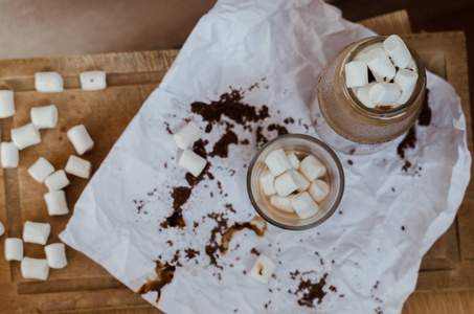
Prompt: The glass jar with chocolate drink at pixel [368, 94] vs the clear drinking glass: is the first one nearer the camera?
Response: Yes

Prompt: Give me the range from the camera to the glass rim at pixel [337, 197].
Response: About 24.9 inches from the camera.

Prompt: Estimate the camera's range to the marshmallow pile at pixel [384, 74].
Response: Estimated at 22.4 inches.

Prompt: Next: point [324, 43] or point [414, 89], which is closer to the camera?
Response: Point [414, 89] is closer to the camera.

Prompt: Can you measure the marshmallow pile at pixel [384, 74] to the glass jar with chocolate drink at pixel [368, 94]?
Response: Approximately 0.8 inches.

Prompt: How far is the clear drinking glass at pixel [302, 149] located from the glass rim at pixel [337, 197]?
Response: ~2.2 inches

